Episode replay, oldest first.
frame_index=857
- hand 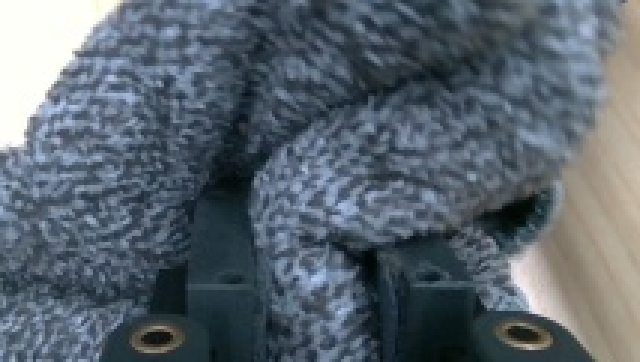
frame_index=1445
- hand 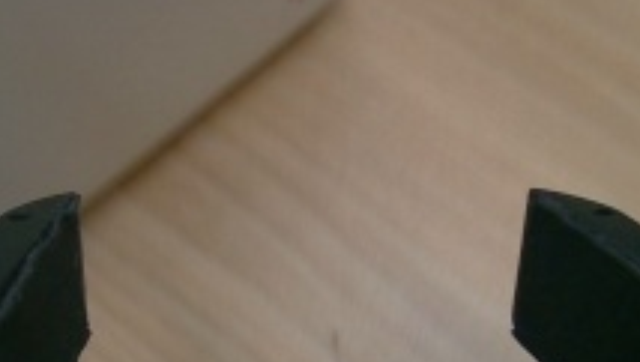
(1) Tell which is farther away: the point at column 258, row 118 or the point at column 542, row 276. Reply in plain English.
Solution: The point at column 258, row 118, by depth.
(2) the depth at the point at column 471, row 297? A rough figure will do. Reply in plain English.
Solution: 18 cm.
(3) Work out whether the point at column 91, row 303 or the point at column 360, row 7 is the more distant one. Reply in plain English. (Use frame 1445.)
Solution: The point at column 360, row 7 is further away.
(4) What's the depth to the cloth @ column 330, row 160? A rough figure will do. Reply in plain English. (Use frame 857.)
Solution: Its depth is about 8 cm.
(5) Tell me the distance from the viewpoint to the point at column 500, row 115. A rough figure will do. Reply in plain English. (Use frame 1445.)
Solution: Roughly 22 cm.
